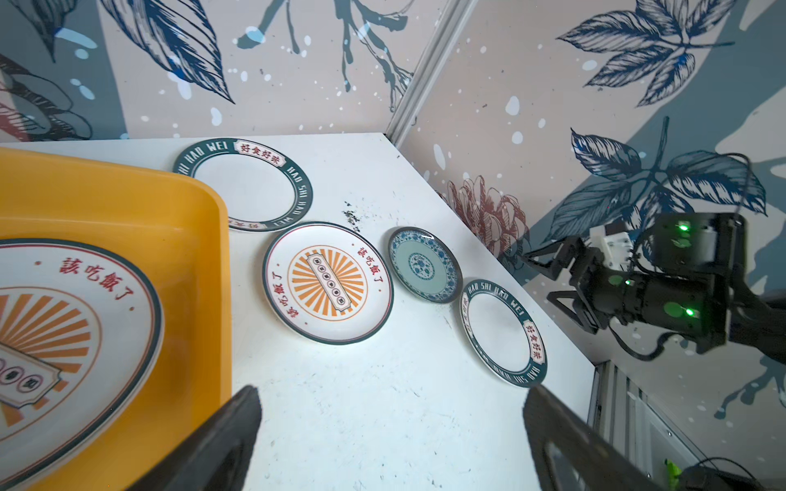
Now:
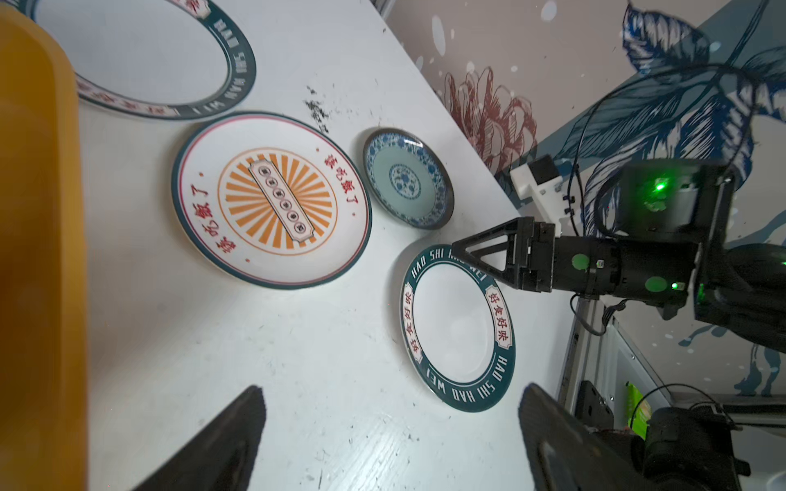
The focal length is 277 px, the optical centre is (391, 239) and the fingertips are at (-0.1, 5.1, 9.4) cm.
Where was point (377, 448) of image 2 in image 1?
[404, 487]
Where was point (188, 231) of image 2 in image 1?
[271, 302]
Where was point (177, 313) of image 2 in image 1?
[259, 360]
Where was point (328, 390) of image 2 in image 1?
[362, 431]
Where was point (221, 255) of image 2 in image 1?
[290, 319]
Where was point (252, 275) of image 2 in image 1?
[310, 333]
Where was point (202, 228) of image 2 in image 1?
[278, 300]
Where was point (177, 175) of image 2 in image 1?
[265, 265]
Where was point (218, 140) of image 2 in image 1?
[288, 242]
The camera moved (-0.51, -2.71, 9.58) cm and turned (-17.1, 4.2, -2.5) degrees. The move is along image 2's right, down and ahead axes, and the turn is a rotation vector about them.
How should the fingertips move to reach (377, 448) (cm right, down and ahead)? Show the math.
In image 1: (404, 487)
Lens distortion: small
Corrected for the turn = (404, 487) rotated by (17.1, -4.2, 2.5) degrees = (376, 367)
Disparity in y = 367 - 448 = -81 px
Pixels from centre = 367 - 239 = 128 px
Depth = (focal length · move down - pixels from centre · move ahead) / disparity = (277 · (-2.71) - 128 · 9.58) / (-81) = (-750.67 - 1226.24) / (-81) = -1976.91 / (-81) = 24.4 cm
Right of the camera ≈ -1.2 cm
Down from the camera ≈ 17.2 cm
Offset = (right, down, depth) - fingertips = (-1.2, 17.2, 24.4) - (-0.1, 5.1, 9.4) = (-1.1, 12.1, 15.0) cm
If I closed now, would that point be between the fingertips? no
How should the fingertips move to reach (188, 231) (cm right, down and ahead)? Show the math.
In image 1: (271, 302)
Lens distortion: small
Corrected for the turn = (271, 302) rotated by (17.1, -4.2, 2.5) degrees = (248, 213)
Disparity in x = 248 - 188 = 60 px
Pixels from centre = 248 - 391 = -143 px
Depth = (focal length · move right - pixels from centre · move ahead) / disparity = (277 · (-0.51) - (-143) · 9.58) / 60 = (-141.27 - (-1369.94)) / 60 = 1228.67 / 60 = 20.5 cm
Right of the camera = (x - centre x) · depth / focal length = (188 - 391) · 20.5 / 277 = -15.0 cm
Down from the camera = (y - centre y) · depth / focal length = (231 - 239) · 20.5 / 277 = -0.6 cm
Offset = (right, down, depth) - fingertips = (-15.0, -0.6, 20.5) - (-0.1, 5.1, 9.4) = (-14.9, -5.7, 11.1) cm
If I closed now, would that point be between the fingertips? no
